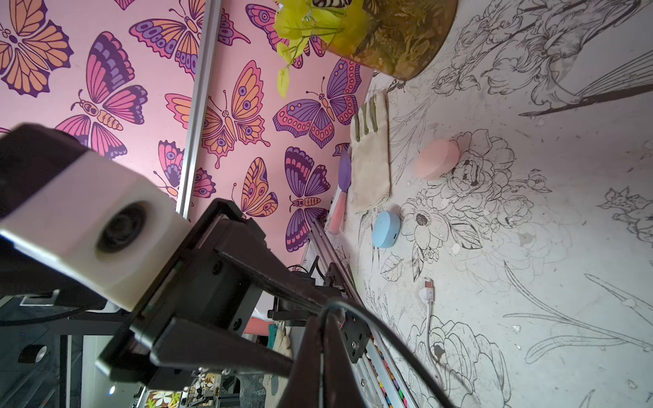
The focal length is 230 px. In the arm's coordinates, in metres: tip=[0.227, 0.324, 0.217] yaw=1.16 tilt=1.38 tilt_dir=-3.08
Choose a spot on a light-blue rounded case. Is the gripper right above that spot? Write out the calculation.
Light-blue rounded case: at (386, 228)
Going straight down, the gripper lands at: (594, 348)
Offset right in the picture: about -0.162 m
Offset up in the picture: about 0.159 m
Picture right, in the arm's axes = (cos(yaw), sin(yaw)) = (cos(1.16), sin(1.16)) = (0.399, 0.917)
Picture up, in the arm's axes = (-sin(yaw), cos(yaw)) = (-0.917, 0.399)
Move = offset right * picture right + offset up * picture up = -0.162 * (0.399, 0.917) + 0.159 * (-0.917, 0.399) = (-0.210, -0.085) m
Target = tip + move = (0.227, 0.324) + (-0.210, -0.085) = (0.017, 0.239) m
Distance to move = sqrt((-0.210)^2 + (-0.085)^2) = 0.227 m
Lined up (within 0.02 m)? 0.227 >= 0.02, so no
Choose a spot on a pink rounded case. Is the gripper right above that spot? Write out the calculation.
Pink rounded case: at (436, 164)
Going straight down, the gripper lands at: (594, 348)
Offset right in the picture: about -0.046 m
Offset up in the picture: about 0.190 m
Picture right, in the arm's axes = (cos(yaw), sin(yaw)) = (cos(1.16), sin(1.16)) = (0.399, 0.917)
Picture up, in the arm's axes = (-sin(yaw), cos(yaw)) = (-0.917, 0.399)
Move = offset right * picture right + offset up * picture up = -0.046 * (0.399, 0.917) + 0.190 * (-0.917, 0.399) = (-0.193, 0.034) m
Target = tip + move = (0.227, 0.324) + (-0.193, 0.034) = (0.034, 0.358) m
Distance to move = sqrt((-0.193)^2 + 0.034^2) = 0.196 m
Lined up (within 0.02 m)? 0.196 >= 0.02, so no
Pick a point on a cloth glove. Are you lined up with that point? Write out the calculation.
Cloth glove: at (370, 166)
Going straight down, the gripper lands at: (594, 348)
Offset right in the picture: about -0.189 m
Offset up in the picture: about 0.309 m
Picture right, in the arm's axes = (cos(yaw), sin(yaw)) = (cos(1.16), sin(1.16)) = (0.399, 0.917)
Picture up, in the arm's axes = (-sin(yaw), cos(yaw)) = (-0.917, 0.399)
Move = offset right * picture right + offset up * picture up = -0.189 * (0.399, 0.917) + 0.309 * (-0.917, 0.399) = (-0.359, -0.050) m
Target = tip + move = (0.227, 0.324) + (-0.359, -0.050) = (-0.132, 0.274) m
Distance to move = sqrt((-0.359)^2 + (-0.050)^2) = 0.362 m
Lined up (within 0.02 m)? 0.362 >= 0.02, so no
